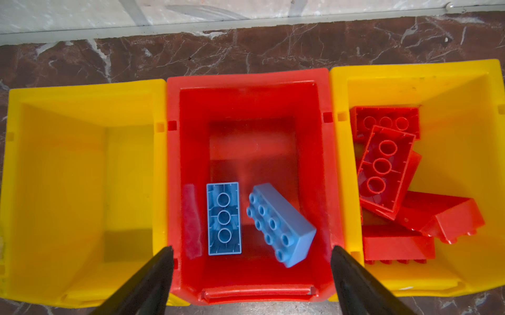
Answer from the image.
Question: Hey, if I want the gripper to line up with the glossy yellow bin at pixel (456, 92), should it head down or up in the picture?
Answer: up

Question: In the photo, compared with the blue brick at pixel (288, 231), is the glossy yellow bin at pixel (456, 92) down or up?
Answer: up

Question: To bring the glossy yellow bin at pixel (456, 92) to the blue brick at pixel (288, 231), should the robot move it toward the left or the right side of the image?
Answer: left

